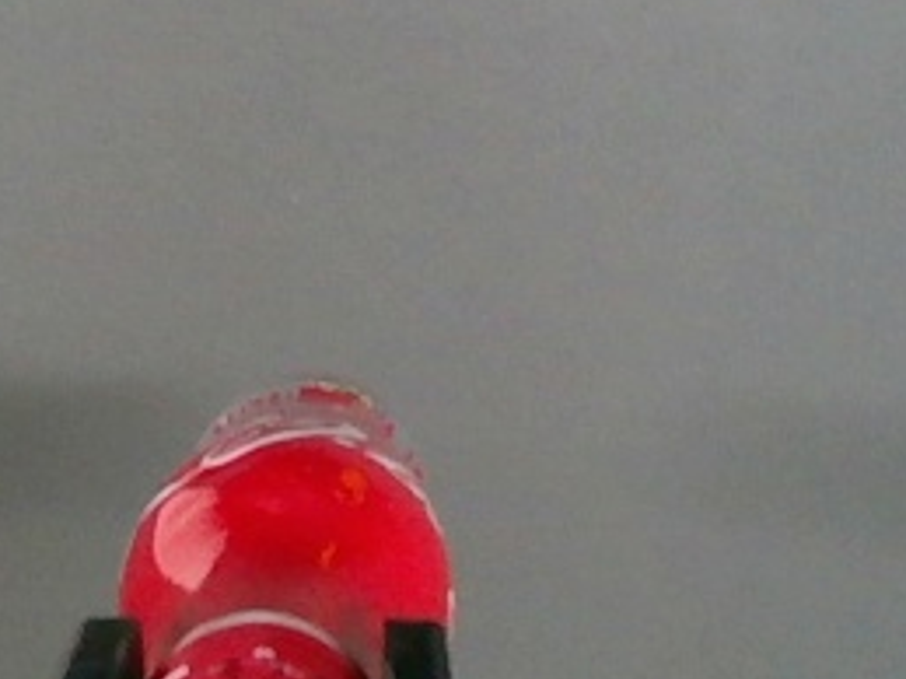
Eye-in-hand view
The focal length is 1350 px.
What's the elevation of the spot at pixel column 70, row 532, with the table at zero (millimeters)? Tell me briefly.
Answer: Its height is 0mm.
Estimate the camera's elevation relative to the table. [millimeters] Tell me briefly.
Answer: It's 574mm up.
